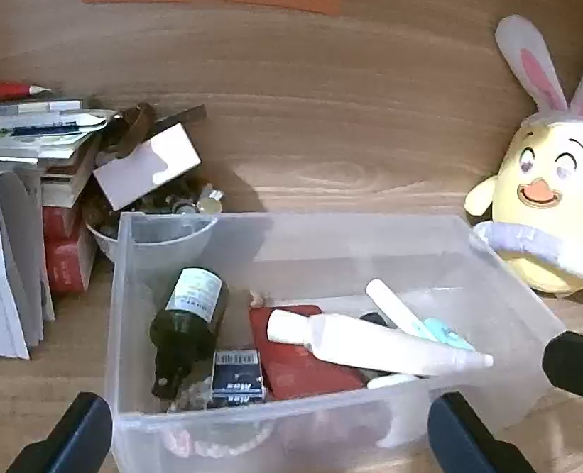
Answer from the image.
**Question:** Is pixel (320, 162) more in the foreground than pixel (27, 110)? Write 1 for yes and 0 for no.
**Answer:** 0

**Question:** Is pixel (122, 298) more in the foreground than pixel (94, 273)? Write 1 for yes and 0 for no.
**Answer:** 1

**Question:** Is pixel (135, 469) more in the foreground than pixel (415, 111)? Write 1 for yes and 0 for no.
**Answer:** 1

**Question:** Between pixel (122, 298) and pixel (94, 273), how far is it (centimetres)?
**Answer:** 15.4

